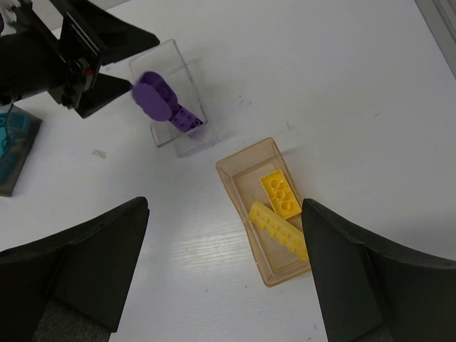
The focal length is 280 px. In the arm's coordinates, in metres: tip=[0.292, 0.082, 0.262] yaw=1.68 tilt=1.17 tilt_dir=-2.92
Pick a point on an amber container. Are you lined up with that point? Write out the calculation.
Amber container: at (236, 178)
Where the gripper would land, going straight down: (275, 231)
Offset right in the image: about -0.057 m
Offset up in the image: about 0.079 m
Image right, in the arm's axes = (cos(yaw), sin(yaw)) = (cos(1.68), sin(1.68)) = (-0.109, 0.994)
Image up, in the arm's axes = (-sin(yaw), cos(yaw)) = (-0.994, -0.109)
Move = offset right * image right + offset up * image up = -0.057 * (-0.109, 0.994) + 0.079 * (-0.994, -0.109) = (-0.072, -0.065) m
Target = tip + move = (0.292, 0.082) + (-0.072, -0.065) = (0.220, 0.017) m
Distance to move = sqrt((-0.072)^2 + (-0.065)^2) = 0.097 m
Lined up (within 0.02 m)? 0.097 >= 0.02, so no
